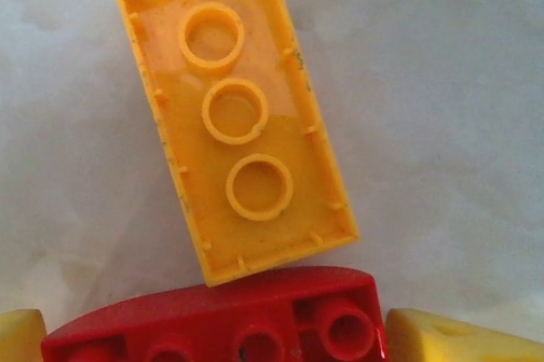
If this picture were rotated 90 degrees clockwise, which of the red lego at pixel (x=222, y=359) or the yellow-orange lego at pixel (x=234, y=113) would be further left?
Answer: The red lego
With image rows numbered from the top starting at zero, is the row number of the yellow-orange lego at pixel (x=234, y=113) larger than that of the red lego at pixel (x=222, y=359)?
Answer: No
